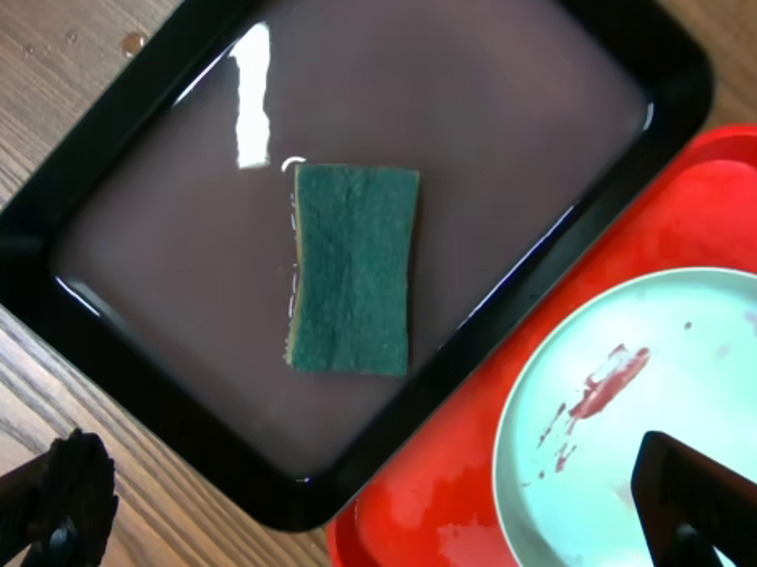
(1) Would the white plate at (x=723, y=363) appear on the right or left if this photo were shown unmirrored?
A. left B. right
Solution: B
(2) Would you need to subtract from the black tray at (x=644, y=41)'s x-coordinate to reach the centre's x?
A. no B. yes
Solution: B
